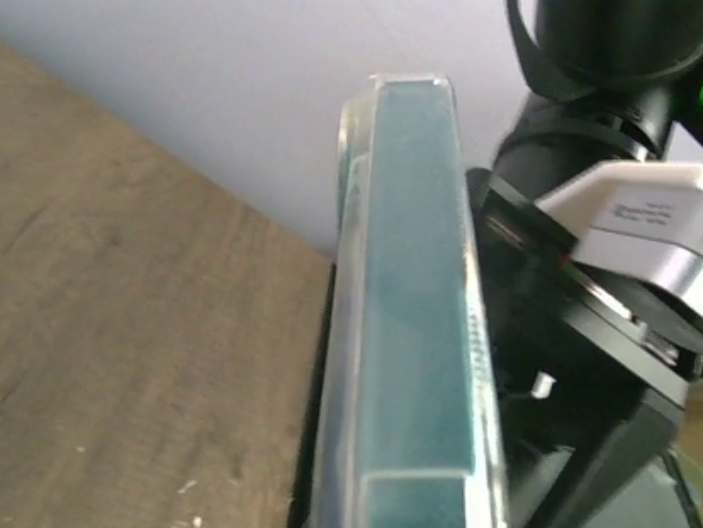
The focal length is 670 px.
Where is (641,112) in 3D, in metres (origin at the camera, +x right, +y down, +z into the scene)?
(0.099, -0.052, 0.221)

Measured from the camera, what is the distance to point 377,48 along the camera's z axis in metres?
0.67

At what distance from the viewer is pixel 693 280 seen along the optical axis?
12.3 centimetres

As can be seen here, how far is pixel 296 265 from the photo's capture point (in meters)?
0.69

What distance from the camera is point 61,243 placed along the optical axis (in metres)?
0.51

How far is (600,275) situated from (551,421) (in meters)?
0.07

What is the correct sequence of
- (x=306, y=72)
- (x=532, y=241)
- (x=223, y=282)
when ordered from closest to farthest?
(x=532, y=241), (x=223, y=282), (x=306, y=72)

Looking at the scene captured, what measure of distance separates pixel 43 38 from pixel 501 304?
65.9 centimetres

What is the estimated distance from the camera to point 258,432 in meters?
0.50

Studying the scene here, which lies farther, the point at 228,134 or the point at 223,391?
the point at 228,134

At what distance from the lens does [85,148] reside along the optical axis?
0.60 m

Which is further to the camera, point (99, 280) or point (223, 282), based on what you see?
point (223, 282)

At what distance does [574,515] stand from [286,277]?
0.50 m

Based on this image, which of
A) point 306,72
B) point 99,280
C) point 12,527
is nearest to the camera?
point 12,527

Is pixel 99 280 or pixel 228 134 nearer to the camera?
pixel 99 280

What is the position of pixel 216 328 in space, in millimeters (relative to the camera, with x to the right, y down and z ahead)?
(-109, 53, 551)

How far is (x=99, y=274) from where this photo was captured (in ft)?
1.68

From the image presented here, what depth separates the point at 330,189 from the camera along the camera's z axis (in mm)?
755

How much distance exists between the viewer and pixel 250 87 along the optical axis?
0.70m

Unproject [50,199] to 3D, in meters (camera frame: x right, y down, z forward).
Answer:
(-0.233, -0.050, 0.534)

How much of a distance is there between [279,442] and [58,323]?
0.18 meters

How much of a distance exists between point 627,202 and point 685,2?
7.3cm

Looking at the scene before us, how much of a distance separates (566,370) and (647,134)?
88 millimetres
